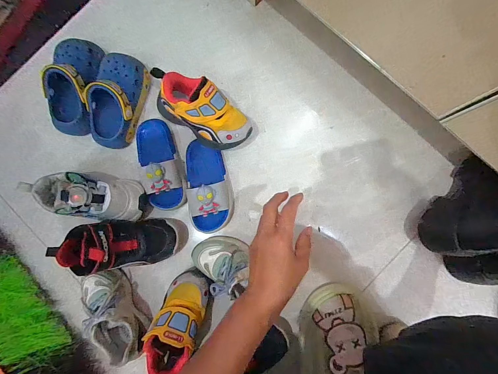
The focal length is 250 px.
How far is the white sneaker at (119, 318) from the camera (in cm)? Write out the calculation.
Opposite edges: (116, 268), (116, 366)
Actual size parallel to the image plane ≈ 17.0 cm
Size in the image = 366 - 268 = 98 px
Depth = focal length × actual size / size in the image = 250 × 17.0 / 98 = 43.4 cm
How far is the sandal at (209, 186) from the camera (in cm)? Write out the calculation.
Opposite edges: (197, 139), (209, 233)
Actual size parallel to the image plane ≈ 17.2 cm
Size in the image = √((209 - 197)² + (233 - 139)²) = 95 px
Depth = focal length × actual size / size in the image = 250 × 17.2 / 95 = 45.3 cm
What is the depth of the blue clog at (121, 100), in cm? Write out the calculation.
Opposite edges: (130, 55), (99, 144)
Actual size parallel to the image plane ≈ 17.2 cm
Size in the image = √((130 - 99)² + (144 - 55)²) = 94 px
Depth = focal length × actual size / size in the image = 250 × 17.2 / 94 = 45.7 cm
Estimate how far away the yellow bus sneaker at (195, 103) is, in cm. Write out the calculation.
Opposite edges: (150, 70), (252, 134)
Actual size parallel to the image plane ≈ 21.2 cm
Size in the image = √((252 - 150)² + (134 - 70)²) = 120 px
Depth = focal length × actual size / size in the image = 250 × 21.2 / 120 = 44.2 cm
